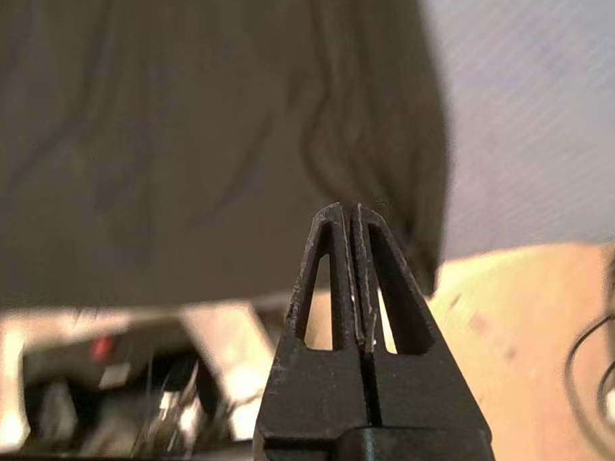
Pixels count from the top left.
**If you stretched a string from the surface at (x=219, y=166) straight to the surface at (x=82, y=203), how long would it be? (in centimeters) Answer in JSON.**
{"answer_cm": 9.4}

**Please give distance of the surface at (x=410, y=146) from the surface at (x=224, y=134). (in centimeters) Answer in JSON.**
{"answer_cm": 10.6}

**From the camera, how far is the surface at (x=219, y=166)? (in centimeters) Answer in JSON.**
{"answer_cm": 25.0}

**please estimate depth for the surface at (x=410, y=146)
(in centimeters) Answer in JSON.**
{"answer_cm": 24.8}

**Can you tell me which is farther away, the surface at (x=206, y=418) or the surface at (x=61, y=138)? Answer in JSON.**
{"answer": "surface at (x=206, y=418)"}

